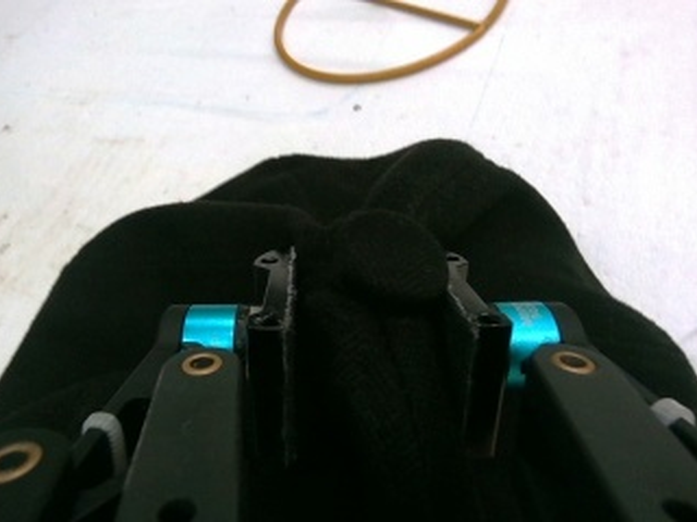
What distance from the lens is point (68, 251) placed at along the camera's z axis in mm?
268

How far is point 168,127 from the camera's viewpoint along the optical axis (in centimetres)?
30.9

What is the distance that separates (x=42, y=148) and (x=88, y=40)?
5.58 inches

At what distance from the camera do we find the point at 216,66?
0.334 meters

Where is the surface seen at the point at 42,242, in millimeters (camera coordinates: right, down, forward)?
(-191, -12, 278)

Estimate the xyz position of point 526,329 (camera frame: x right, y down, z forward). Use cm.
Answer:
(3.0, 1.2, 8.4)

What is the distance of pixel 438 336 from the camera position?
91mm

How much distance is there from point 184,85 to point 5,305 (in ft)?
0.616

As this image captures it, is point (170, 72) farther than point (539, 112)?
Yes

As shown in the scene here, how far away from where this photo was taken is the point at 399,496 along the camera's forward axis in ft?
0.252

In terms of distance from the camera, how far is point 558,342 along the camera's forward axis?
0.083 meters

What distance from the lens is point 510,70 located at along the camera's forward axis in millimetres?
259

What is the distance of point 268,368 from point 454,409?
0.033 metres

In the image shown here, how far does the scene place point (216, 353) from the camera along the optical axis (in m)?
0.069

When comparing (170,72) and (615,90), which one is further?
(170,72)

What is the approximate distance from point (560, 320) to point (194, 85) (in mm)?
313

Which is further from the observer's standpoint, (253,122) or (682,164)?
(253,122)

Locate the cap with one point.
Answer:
(175,249)
